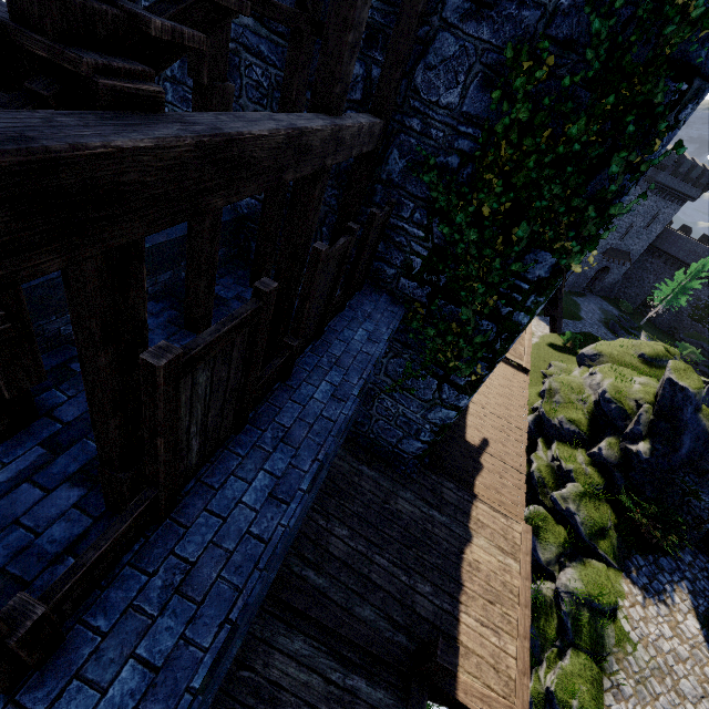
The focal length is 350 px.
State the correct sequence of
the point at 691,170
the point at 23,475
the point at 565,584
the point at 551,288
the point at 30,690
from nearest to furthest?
the point at 30,690, the point at 23,475, the point at 551,288, the point at 565,584, the point at 691,170

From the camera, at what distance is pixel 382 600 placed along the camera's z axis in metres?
6.50

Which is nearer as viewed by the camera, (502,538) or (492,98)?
(492,98)

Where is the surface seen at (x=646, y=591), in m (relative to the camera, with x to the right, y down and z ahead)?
(10.53, 8.53, 12.79)

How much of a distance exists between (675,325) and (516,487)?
5506 cm

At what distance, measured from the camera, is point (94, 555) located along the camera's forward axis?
82.0 inches

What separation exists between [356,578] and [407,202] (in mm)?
6881

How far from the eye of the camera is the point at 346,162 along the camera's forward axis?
20.2ft

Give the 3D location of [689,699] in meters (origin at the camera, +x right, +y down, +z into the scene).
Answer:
(10.08, 10.38, 10.66)

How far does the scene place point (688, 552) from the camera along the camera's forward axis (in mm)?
14266

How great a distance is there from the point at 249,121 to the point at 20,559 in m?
4.07

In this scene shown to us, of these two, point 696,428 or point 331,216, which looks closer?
point 331,216

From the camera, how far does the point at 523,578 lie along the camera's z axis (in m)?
7.70

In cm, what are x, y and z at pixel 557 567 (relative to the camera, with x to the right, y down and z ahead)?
(762, 799, 1329)

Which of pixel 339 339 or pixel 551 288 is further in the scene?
pixel 551 288

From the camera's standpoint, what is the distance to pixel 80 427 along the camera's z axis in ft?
13.6

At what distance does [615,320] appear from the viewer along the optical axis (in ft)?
133

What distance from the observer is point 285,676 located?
5363 millimetres

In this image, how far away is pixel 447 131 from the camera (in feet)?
17.5

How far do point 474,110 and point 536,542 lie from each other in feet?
48.9

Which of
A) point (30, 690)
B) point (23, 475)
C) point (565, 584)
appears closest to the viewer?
point (30, 690)

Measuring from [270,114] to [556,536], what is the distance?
1675 cm

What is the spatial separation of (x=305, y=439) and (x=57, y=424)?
290cm
